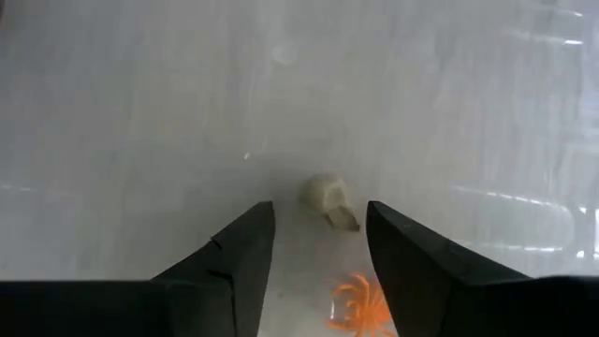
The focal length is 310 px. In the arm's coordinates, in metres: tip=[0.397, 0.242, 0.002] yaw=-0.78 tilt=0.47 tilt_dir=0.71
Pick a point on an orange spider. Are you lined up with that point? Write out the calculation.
Orange spider: pixel (367, 307)
Spot straight below the gripper: (326, 218)
Offset right in the image ~ 0.015 m
Offset up in the image ~ -0.033 m
Image right, in the arm's axes = (cos(yaw), sin(yaw)) = (cos(-0.78), sin(-0.78)) = (0.711, -0.703)
Image up, in the arm's axes = (-sin(yaw), cos(yaw)) = (0.703, 0.711)
Move = offset right * image right + offset up * image up = 0.015 * (0.711, -0.703) + (-0.033) * (0.703, 0.711) = (-0.013, -0.034) m
Target = tip + move = (0.397, 0.242) + (-0.013, -0.034) = (0.384, 0.208) m
Length of the move = sqrt((-0.013)**2 + (-0.034)**2) = 0.036 m
Lined up (within 0.02 m)? 0.036 >= 0.02, so no
